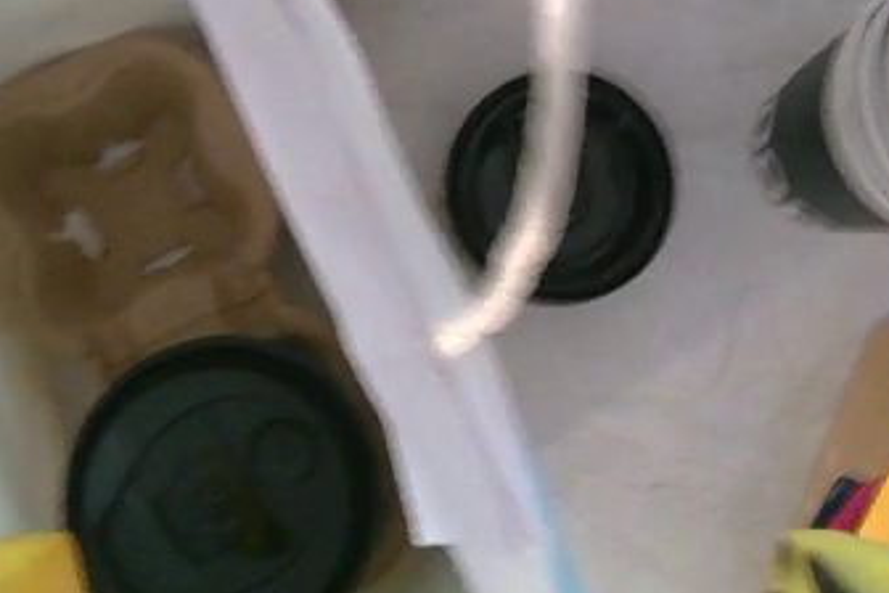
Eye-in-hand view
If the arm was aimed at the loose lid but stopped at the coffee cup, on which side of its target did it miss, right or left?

left

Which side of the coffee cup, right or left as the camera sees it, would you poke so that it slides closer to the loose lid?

left

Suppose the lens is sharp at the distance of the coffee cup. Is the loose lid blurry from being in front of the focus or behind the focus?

behind the focus

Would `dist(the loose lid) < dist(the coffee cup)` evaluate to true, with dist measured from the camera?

no

